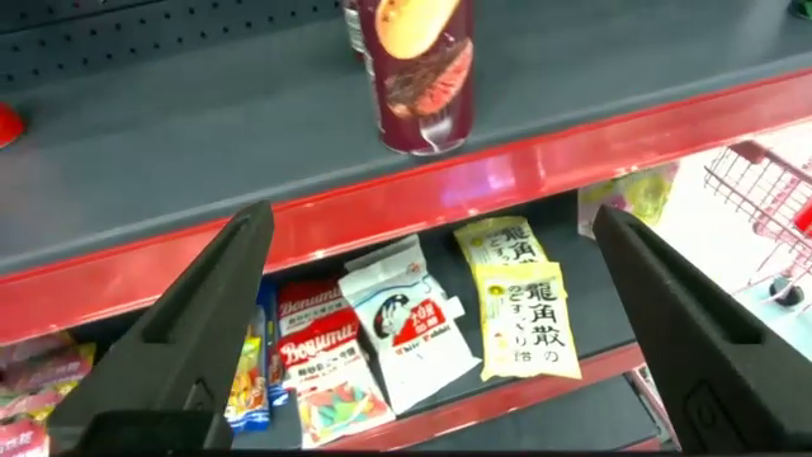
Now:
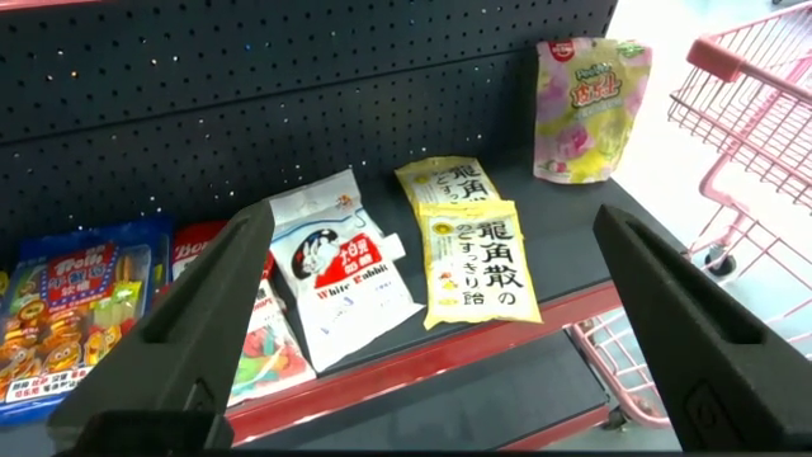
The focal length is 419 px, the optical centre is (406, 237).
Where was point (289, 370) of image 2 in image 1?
[374, 412]
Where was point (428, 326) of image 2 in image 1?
[484, 379]
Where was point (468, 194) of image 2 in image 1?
[518, 256]
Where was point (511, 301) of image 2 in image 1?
[555, 359]
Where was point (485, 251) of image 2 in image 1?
[532, 312]
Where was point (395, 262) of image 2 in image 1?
[456, 320]
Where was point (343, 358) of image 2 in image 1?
[416, 403]
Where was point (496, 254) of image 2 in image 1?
[542, 315]
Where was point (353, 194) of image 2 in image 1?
[420, 261]
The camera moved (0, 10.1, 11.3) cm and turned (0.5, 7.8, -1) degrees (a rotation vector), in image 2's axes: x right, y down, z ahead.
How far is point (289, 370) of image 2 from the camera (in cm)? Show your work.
In image 1: (374, 412)
Lens distortion: small
With the camera's turn undone = (374, 412) rotated by (-0.5, -7.8, 1) degrees = (312, 419)
Parallax in y = 419 - 370 = 49 px
Pixels from centre = 419 - 237 = 182 px
Depth = (focal length · move down - pixels from centre · move ahead) / parallax = (419 · 10.1 - 182 · 11.3) / 49 = (4231.9 - 2056.6) / 49 = 2175.3 / 49 = 44.4 cm
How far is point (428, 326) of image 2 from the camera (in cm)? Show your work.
In image 1: (484, 379)
Lens distortion: small
With the camera's turn undone = (484, 379) rotated by (-0.5, -7.8, 1) degrees = (424, 382)
Parallax in y = 382 - 326 = 56 px
Pixels from centre = 382 - 237 = 145 px
Depth = (focal length · move down - pixels from centre · move ahead) / parallax = (419 · 10.1 - 145 · 11.3) / 56 = (4231.9 - 1638.5) / 56 = 2593.4 / 56 = 46.3 cm
